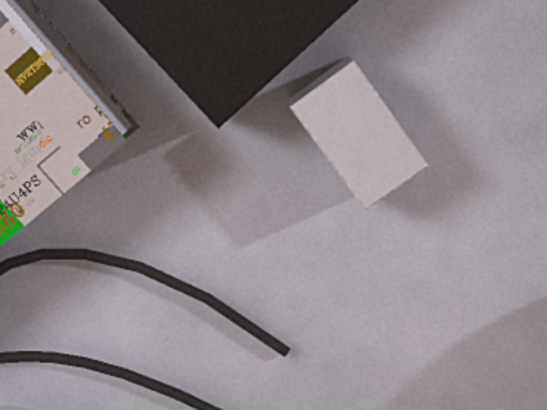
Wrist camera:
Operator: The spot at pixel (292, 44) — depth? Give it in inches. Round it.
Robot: 10 inches
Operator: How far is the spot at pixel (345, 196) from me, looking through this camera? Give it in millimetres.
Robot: 277 millimetres
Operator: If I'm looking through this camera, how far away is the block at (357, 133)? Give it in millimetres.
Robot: 251 millimetres
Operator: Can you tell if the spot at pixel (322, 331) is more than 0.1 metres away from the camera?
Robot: yes
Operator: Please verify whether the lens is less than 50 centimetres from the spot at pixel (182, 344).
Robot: yes
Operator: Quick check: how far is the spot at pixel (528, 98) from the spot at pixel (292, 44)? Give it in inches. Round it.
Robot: 3 inches
